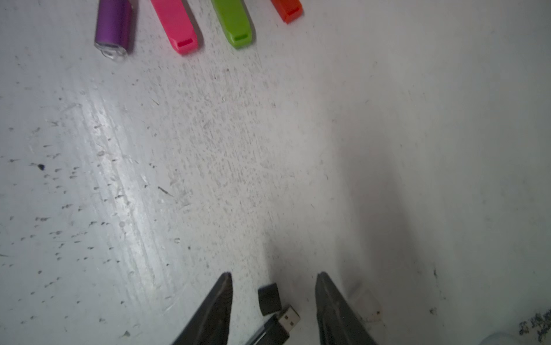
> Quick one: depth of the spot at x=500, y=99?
19.4 cm
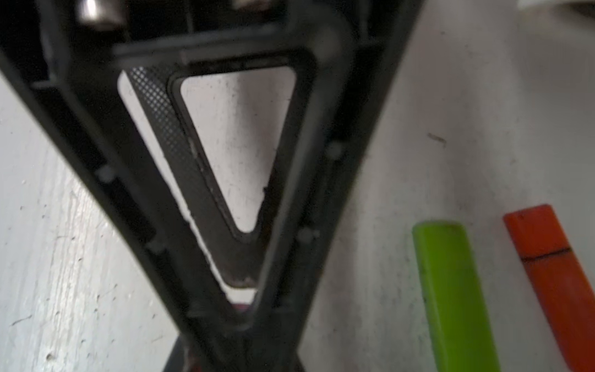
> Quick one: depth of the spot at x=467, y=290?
15.4 cm
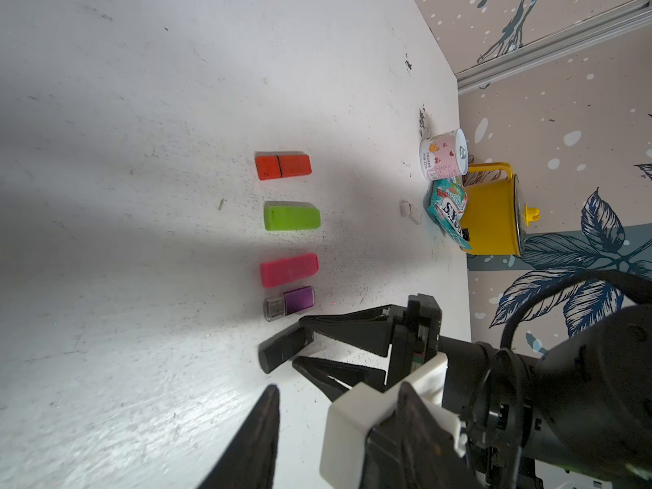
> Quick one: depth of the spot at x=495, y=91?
72.3 cm
